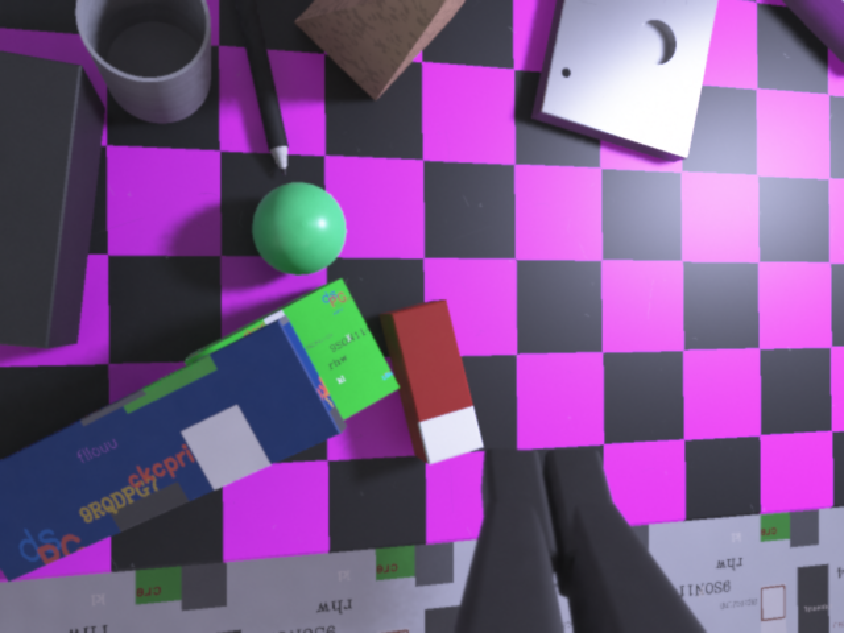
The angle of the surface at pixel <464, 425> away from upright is 90°.
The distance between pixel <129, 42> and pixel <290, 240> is 11.4 cm.
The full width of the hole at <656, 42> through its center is 2.3 cm.
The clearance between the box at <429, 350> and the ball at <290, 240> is 3.3 cm.
